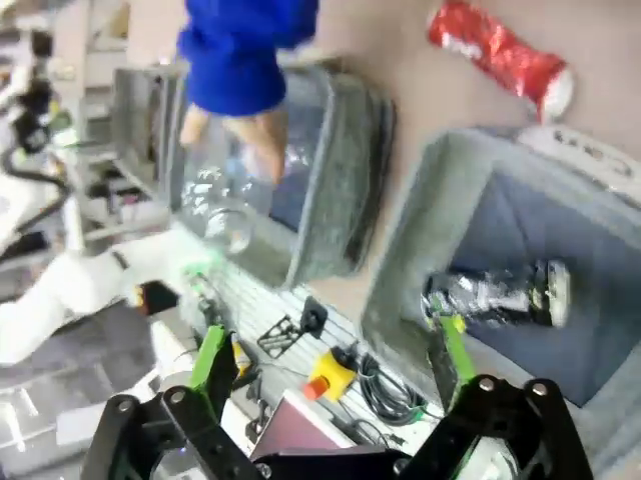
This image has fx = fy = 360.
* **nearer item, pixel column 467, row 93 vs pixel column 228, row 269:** pixel column 467, row 93
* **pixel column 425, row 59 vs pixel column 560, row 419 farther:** pixel column 425, row 59
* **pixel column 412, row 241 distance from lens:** 33.8 centimetres
